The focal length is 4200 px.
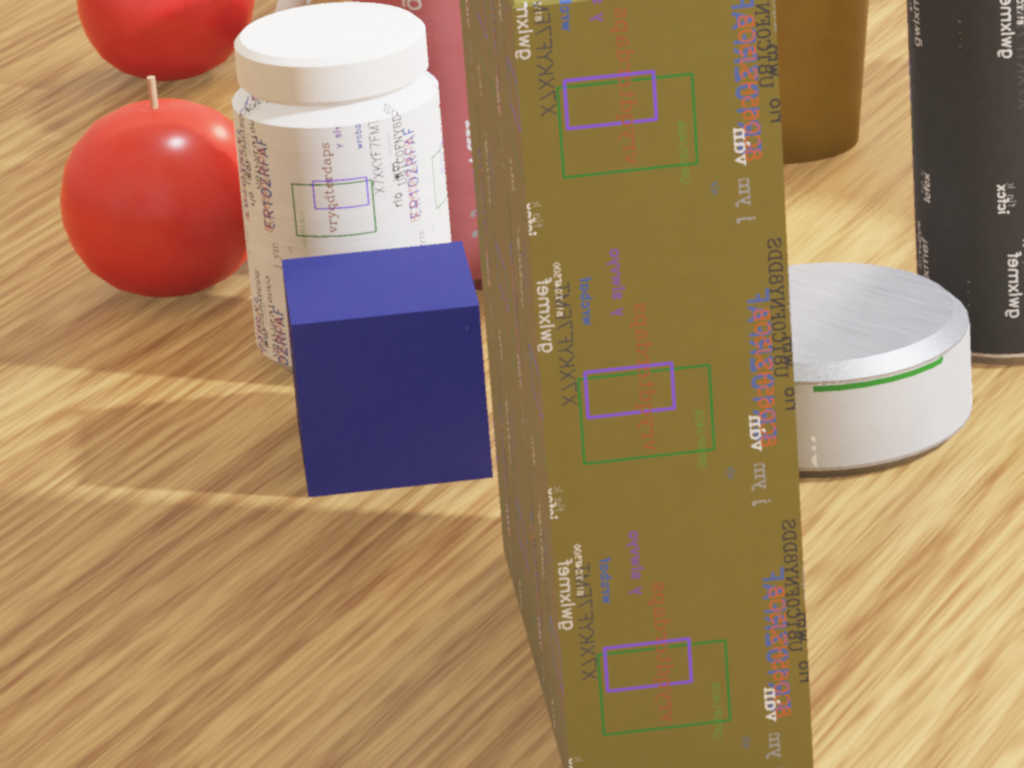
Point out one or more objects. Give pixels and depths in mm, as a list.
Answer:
- jar [333,144]: 1234 mm

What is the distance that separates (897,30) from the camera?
1546mm

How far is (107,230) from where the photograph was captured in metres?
1.316

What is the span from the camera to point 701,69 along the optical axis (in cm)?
94.6

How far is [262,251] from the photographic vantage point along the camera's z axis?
4.133 ft

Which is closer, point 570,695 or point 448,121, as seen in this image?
point 570,695

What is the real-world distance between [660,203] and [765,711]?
13.3 cm

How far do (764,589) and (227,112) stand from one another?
56.2 cm

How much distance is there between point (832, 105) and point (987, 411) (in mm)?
227

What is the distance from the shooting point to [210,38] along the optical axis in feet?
5.011

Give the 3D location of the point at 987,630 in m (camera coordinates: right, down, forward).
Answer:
(0.122, 0.063, 1.081)

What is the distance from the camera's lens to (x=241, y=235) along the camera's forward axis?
4.350 feet

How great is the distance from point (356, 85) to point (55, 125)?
1.010 feet

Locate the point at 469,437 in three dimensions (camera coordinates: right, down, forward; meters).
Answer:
(-0.012, 0.015, 1.189)

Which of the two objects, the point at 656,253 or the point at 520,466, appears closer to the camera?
the point at 656,253

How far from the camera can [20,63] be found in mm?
1586

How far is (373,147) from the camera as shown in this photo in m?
1.237
